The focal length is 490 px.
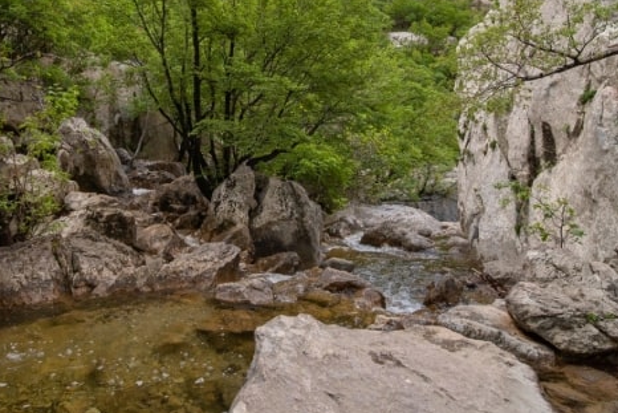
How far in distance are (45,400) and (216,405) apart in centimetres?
178

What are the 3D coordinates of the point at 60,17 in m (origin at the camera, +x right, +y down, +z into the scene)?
(-7.80, -5.84, 13.23)

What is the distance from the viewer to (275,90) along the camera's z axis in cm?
1125

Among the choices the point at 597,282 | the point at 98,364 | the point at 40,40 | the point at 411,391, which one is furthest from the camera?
the point at 40,40

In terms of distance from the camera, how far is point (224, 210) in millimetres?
11840

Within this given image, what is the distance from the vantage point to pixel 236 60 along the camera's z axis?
37.0 ft

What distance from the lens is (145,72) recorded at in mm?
13442

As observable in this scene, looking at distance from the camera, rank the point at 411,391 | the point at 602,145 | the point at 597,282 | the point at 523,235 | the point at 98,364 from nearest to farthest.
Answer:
the point at 411,391 → the point at 98,364 → the point at 597,282 → the point at 602,145 → the point at 523,235

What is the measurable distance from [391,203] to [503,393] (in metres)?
18.2

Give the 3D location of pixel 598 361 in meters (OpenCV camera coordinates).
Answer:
(3.15, 1.63, 6.69)

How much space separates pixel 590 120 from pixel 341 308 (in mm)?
6205

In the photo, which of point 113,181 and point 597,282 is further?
point 113,181

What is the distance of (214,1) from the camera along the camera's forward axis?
36.6ft

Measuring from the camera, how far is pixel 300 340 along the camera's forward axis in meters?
5.09

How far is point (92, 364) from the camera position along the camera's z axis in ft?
19.3

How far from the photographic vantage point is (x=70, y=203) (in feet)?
34.7

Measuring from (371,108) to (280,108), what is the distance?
240cm

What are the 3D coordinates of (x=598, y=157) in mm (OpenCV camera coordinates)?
(5180, -1085, 10161)

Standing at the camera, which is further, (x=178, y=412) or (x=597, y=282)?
(x=597, y=282)

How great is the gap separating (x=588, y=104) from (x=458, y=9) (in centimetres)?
3853

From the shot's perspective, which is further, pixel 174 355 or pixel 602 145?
pixel 602 145

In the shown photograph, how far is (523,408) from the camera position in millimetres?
5182

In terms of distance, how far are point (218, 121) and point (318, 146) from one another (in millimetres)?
2516
